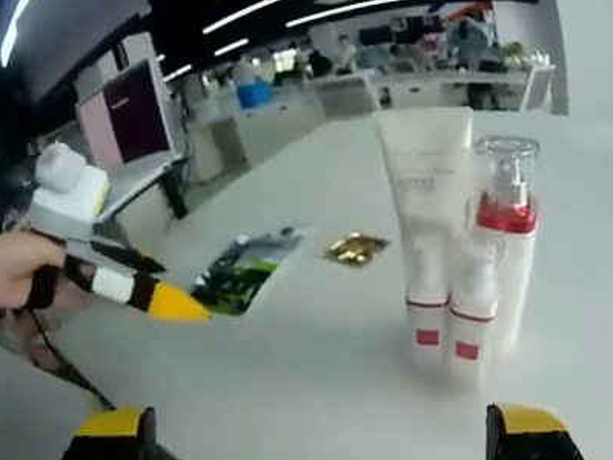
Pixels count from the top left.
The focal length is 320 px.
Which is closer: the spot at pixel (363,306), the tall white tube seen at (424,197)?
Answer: The tall white tube seen at (424,197).
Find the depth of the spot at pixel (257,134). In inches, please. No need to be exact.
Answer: 113 in.
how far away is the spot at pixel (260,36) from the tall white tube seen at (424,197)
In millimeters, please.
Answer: 4916 mm.
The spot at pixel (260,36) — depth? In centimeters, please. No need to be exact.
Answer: 414 cm.
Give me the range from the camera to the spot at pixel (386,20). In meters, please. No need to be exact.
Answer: 3.89 m.
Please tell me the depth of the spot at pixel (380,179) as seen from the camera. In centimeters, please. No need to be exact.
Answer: 60 cm.
